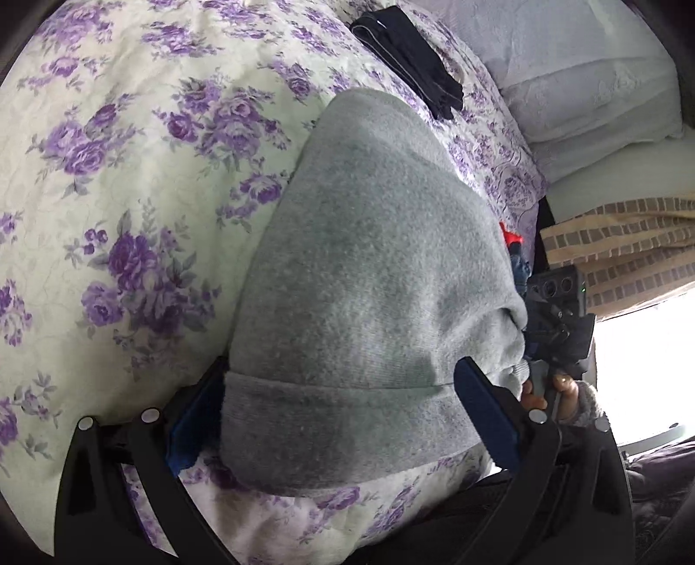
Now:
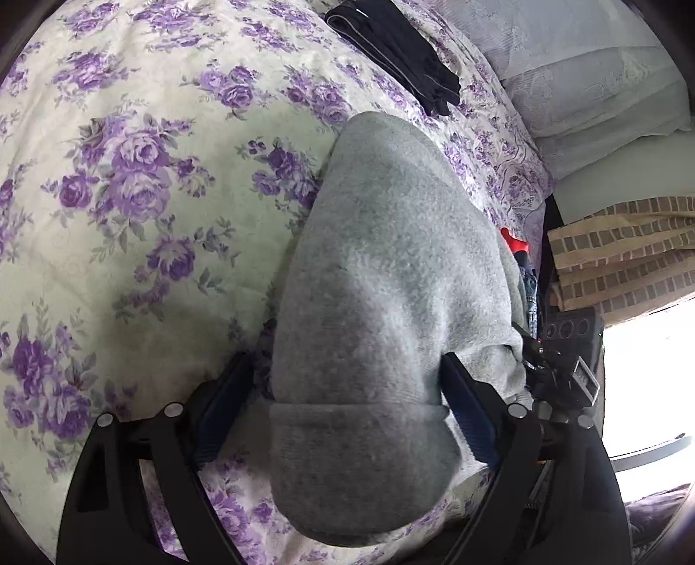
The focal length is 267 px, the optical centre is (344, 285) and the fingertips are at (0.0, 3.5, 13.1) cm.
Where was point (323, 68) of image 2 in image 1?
[356, 73]
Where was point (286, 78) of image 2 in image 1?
[331, 77]
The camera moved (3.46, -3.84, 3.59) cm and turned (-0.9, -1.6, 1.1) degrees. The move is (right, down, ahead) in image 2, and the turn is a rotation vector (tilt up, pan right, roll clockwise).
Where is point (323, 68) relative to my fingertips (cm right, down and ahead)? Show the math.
In image 1: (356, 73)
Lens distortion: too large to triangulate
Depth ≈ 19.0 cm
Right of the camera ≈ -1.9 cm
Down from the camera ≈ -20.5 cm
Offset = (right, down, depth) - fingertips = (-1.9, -20.5, 19.0) - (0.0, 3.5, 13.1) = (-1.9, -24.0, 5.9) cm
Between the fingers? no
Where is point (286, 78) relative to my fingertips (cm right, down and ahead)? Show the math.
In image 1: (331, 77)
Lens distortion: too large to triangulate
Depth ≈ 15.6 cm
Right of the camera ≈ -4.4 cm
Down from the camera ≈ -16.0 cm
Offset = (right, down, depth) - fingertips = (-4.4, -16.0, 15.6) - (0.0, 3.5, 13.1) = (-4.4, -19.5, 2.5) cm
Between the fingers? no
